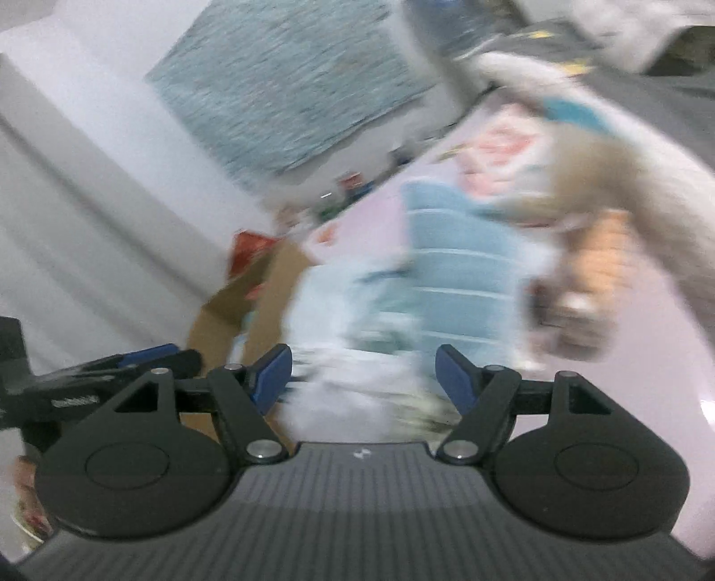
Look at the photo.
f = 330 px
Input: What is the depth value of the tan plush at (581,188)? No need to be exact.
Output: About 23 cm.
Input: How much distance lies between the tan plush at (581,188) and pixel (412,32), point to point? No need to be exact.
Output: About 159 cm.
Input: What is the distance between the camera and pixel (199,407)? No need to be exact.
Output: About 8 cm.
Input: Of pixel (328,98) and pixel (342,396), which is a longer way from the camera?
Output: Pixel (328,98).
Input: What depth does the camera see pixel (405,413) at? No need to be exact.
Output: About 27 cm.
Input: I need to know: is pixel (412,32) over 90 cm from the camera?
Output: Yes.
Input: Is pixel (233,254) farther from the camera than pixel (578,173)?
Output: Yes.
